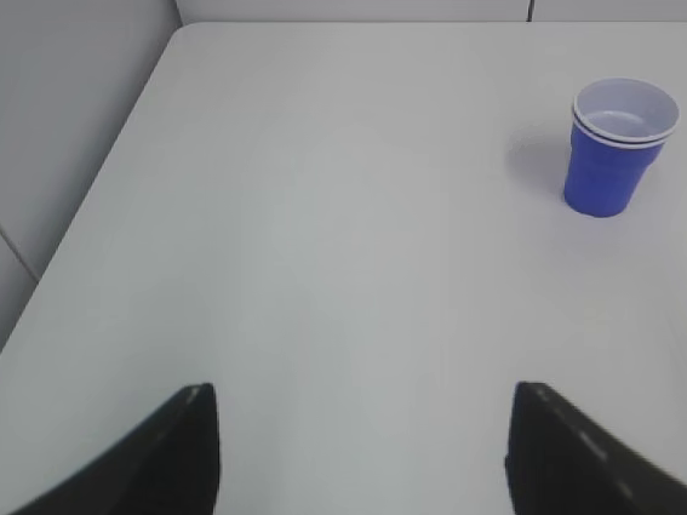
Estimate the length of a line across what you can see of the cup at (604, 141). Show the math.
Physical size: about 6.1 cm
Endpoints: (573, 122), (646, 167)
Size in the image = sqrt((646 - 573)^2 + (167 - 122)^2) = 86 px
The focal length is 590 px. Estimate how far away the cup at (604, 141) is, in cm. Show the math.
Depth = focal length * physical size / size in the image = 590 * 6.1 / 86 = 41.8 cm
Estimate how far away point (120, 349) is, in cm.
42.0
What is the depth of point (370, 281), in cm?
44.5
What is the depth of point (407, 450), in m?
0.363
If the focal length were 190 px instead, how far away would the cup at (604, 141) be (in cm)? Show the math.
Depth = focal length * physical size / size in the image = 190 * 6.1 / 86 = 13.5 cm
